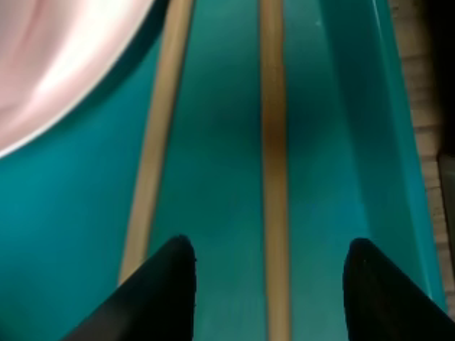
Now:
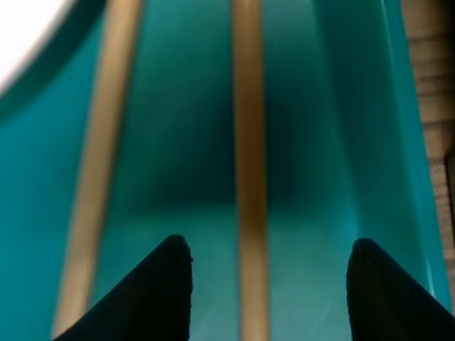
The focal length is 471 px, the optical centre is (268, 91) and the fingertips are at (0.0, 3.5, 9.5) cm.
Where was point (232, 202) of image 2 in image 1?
[259, 200]
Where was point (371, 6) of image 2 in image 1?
[371, 34]
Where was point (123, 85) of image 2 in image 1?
[173, 92]
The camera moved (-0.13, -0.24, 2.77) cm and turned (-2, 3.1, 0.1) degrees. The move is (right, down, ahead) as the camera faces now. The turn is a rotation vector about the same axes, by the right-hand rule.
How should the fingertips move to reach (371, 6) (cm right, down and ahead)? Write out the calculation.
Match in image 1: (371, 34)
Lens distortion: small
Without the rotation = (371, 34) rotated by (2, -3.1, -0.1) degrees = (345, 18)
Shift in x = 345 − 371 = -26 px
Pixels from centre = 345 − 268 = 77 px
Depth = (focal length × move right − pixels from centre × move ahead) / shift = (471 × (-0.13) − 77 × 2.77) / (-26) = (-61.23 − 213.29) / (-26) = -274.52 / (-26) = 10.6 cm
Right of the camera = (x − centre x) × depth / focal length = (371 − 268) × 10.6 / 471 = 2.3 cm
Down from the camera = (y − centre y) × depth / focal length = (6 − 91) × 10.6 / 471 = -1.9 cm
Offset = (right, down, depth) − fingertips = (2.3, -1.9, 10.6) − (0.0, 3.5, 9.5) = (2.3, -5.4, 1.1) cm
Would the fingertips close on that exact spot? no
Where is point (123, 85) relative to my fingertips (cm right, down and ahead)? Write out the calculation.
Match in image 1: (173, 92)
Lens distortion: small
Without the rotation = (173, 92) rotated by (2, -3.1, -0.1) degrees = (146, 76)
Shift in x = 146 − 123 = 23 px
Pixels from centre = 146 − 268 = -122 px
Depth = (focal length × move right − pixels from centre × move ahead) / shift = (471 × (-0.13) − (-122) × 2.77) / 23 = (-61.23 − (-337.94)) / 23 = 276.71 / 23 = 12.0 cm
Right of the camera = (x − centre x) × depth / focal length = (123 − 268) × 12.0 / 471 = -3.7 cm
Down from the camera = (y − centre y) × depth / focal length = (85 − 91) × 12.0 / 471 = -0.2 cm
Offset = (right, down, depth) − fingertips = (-3.7, -0.2, 12.0) − (0.0, 3.5, 9.5) = (-3.7, -3.7, 2.5) cm
Would the fingertips close on that exact spot? no
